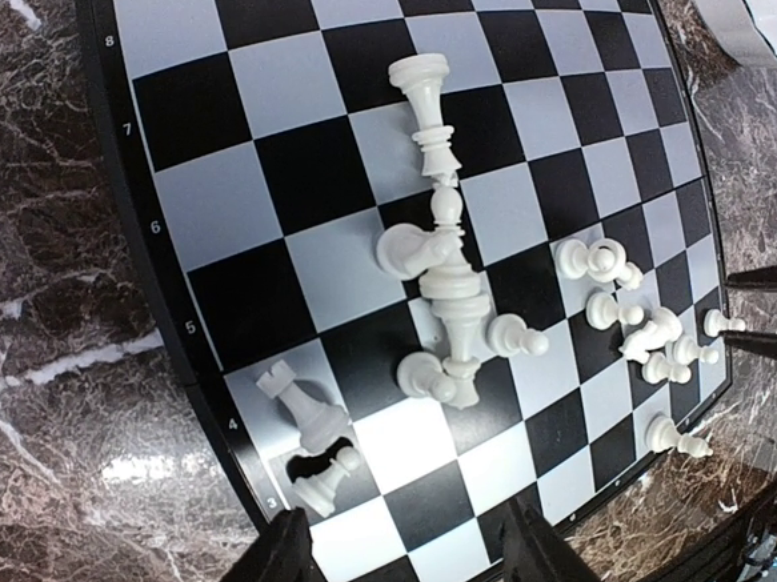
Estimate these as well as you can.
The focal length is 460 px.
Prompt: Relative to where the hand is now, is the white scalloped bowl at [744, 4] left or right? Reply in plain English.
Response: The side of the gripper that the white scalloped bowl at [744, 4] is on is the right.

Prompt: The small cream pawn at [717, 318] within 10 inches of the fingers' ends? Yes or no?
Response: Yes

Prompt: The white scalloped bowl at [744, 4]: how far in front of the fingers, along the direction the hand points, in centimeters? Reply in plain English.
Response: Only counting the approach direction, the white scalloped bowl at [744, 4] is forward of the fingertip plane by 18.8 centimeters.

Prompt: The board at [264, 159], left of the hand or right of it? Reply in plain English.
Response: To center on the board at [264, 159], the arm must translate left.

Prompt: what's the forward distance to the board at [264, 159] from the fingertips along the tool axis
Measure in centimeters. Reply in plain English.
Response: The board at [264, 159] lies ahead of the gripper tips, along the gripper axis, by 7.3 centimeters.

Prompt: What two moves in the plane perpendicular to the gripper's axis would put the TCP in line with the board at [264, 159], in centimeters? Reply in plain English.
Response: In the gripper frame, pointing the fingers straight at the board at [264, 159] calls for a shift of 4.3 centimeters to the left and 6.9 centimeters up.

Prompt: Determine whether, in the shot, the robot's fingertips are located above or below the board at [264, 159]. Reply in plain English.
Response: In the shot, the robot's fingertips are below the board at [264, 159].

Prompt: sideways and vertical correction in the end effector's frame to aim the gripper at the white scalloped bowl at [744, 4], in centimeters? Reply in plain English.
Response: The in-plane displacement from the gripper axis to the white scalloped bowl at [744, 4] amounts to 21.8 centimeters to the right and 17.3 centimeters up.

